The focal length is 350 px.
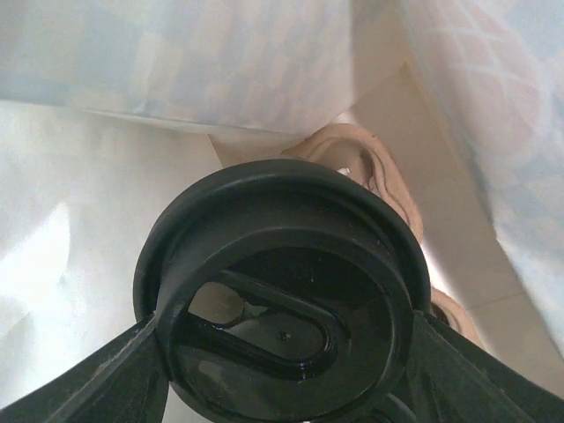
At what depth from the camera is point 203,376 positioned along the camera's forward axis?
96 millimetres

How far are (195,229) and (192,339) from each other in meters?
0.029

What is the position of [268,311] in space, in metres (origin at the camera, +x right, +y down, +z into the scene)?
(-0.003, 0.027, 0.094)

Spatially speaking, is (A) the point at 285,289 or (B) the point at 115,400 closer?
(B) the point at 115,400

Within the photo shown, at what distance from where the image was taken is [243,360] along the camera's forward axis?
0.315ft

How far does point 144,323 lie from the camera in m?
0.083

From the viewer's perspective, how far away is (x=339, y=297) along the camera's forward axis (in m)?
0.092

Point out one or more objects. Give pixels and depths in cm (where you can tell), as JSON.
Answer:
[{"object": "coffee cup", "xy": [282, 292], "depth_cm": 9.0}, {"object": "tan moulded tray", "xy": [379, 176]}]

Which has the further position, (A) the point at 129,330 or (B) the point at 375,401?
(B) the point at 375,401

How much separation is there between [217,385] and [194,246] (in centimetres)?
4.2

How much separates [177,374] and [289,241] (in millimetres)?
48

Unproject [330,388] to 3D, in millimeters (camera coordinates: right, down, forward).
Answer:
(15, 51, 100)

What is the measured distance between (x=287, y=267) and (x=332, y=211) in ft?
0.060

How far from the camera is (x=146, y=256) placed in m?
0.097

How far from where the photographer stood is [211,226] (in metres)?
0.089

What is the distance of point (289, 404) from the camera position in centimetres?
10.1

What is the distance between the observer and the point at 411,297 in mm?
105

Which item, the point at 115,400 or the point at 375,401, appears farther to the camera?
the point at 375,401
